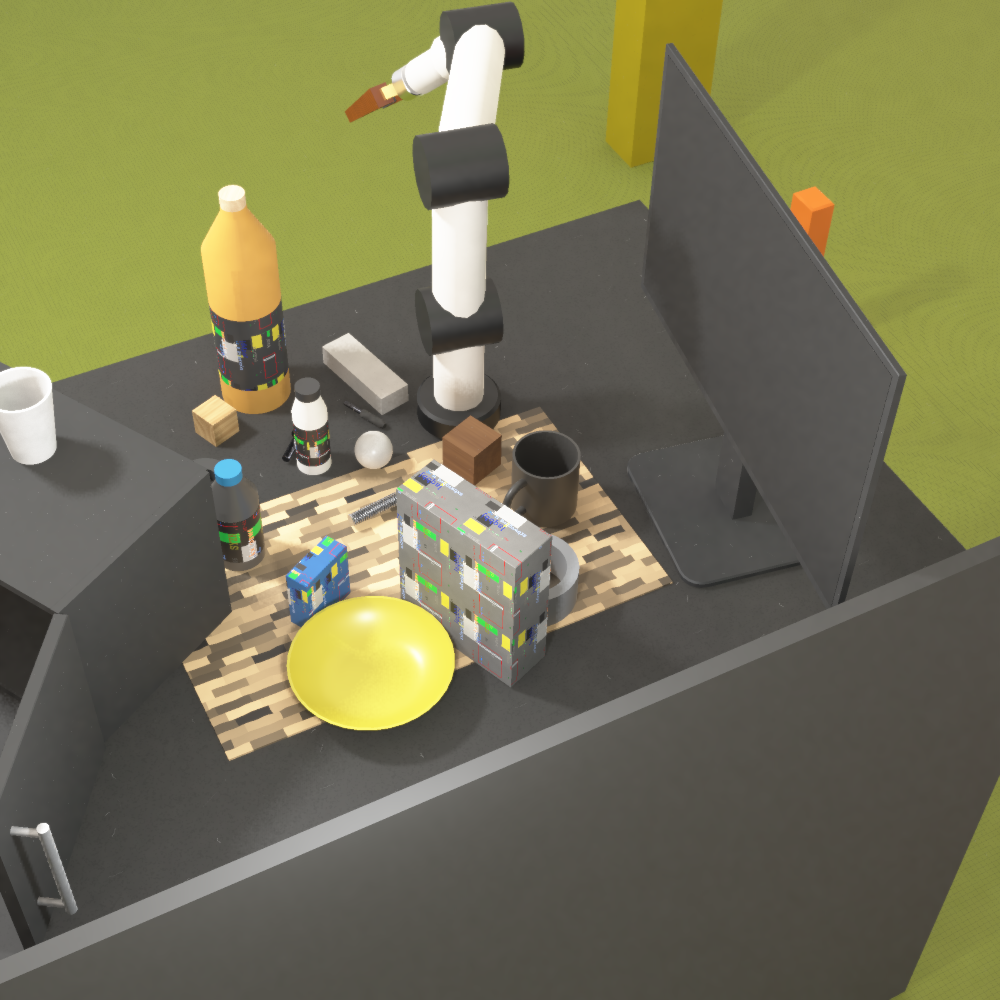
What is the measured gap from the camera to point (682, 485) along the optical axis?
198.4 centimetres

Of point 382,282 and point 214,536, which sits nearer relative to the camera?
point 214,536

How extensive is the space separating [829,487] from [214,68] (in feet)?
9.723

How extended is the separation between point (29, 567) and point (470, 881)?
52.6cm

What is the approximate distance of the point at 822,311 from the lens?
1.564 metres

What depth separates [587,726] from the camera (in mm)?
1482

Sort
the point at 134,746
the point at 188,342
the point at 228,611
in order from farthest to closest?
the point at 188,342, the point at 228,611, the point at 134,746

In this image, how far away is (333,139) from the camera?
3974mm

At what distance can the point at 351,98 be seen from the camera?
13.434ft

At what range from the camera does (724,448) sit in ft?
6.306

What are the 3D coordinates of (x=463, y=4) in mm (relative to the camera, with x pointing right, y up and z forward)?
(-99, 1340, 4407)

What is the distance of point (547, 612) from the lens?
1756mm

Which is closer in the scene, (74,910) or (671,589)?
(74,910)

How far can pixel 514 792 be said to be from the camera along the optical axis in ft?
4.889

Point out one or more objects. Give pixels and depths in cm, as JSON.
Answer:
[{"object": "box", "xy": [475, 570], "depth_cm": 169.0}]

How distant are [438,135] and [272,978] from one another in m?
0.884

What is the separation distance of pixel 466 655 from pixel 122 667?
374 mm

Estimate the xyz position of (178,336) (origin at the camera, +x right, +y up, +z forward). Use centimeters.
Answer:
(-68.6, 34.9, 347.7)
